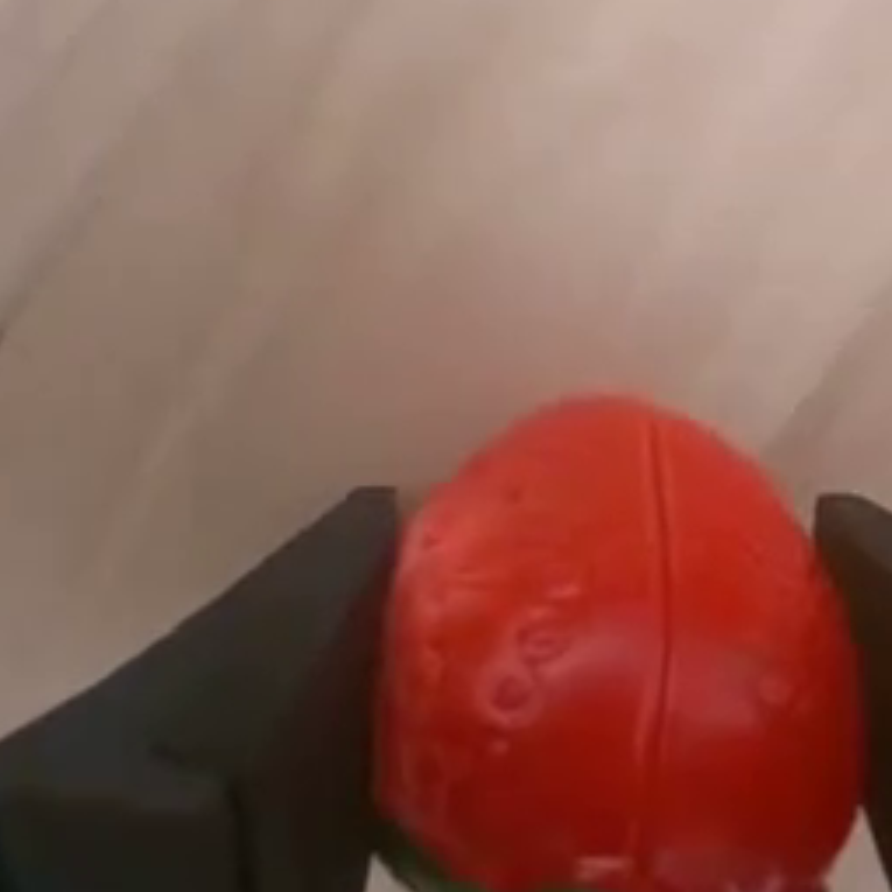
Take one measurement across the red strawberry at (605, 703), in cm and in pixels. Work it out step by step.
Physical size ~ 3.6 cm
Endpoints: (383, 703), (855, 703)
Size in pixels = 855 - 383 = 472 px
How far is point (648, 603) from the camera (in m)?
0.083
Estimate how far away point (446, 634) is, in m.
0.085
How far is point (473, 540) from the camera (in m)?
0.090
